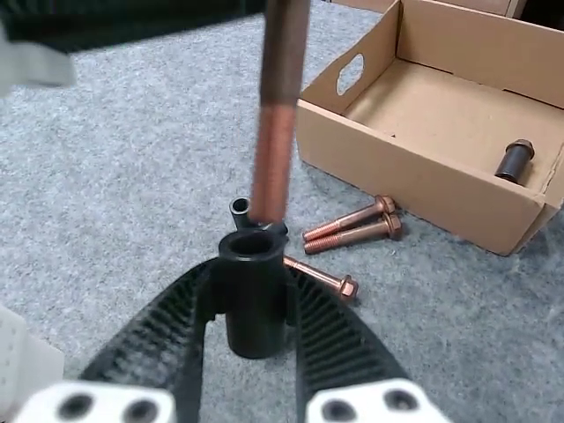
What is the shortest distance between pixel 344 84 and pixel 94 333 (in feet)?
0.96

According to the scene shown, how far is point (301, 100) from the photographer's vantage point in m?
0.30

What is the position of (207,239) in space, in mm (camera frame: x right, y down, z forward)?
(-53, 25, 306)

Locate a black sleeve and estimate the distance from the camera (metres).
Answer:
(253, 304), 0.123 metres

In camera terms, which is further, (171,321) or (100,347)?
(100,347)

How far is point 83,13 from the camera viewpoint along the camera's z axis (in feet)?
0.28

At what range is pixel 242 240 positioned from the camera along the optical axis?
0.13 metres

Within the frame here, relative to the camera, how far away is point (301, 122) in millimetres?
306

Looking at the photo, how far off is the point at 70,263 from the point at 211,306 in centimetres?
23.8

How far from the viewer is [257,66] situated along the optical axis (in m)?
0.43

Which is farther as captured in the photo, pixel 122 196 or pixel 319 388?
pixel 122 196

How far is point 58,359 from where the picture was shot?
0.842ft

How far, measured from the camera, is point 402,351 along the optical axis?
24.5 cm

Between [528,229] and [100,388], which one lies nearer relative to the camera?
[100,388]

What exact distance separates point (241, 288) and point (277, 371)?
0.15 metres

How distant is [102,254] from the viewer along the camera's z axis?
31.5 cm

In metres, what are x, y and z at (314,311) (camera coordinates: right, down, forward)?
(0.010, 0.028, 0.108)

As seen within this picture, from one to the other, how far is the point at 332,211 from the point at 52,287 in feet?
0.72
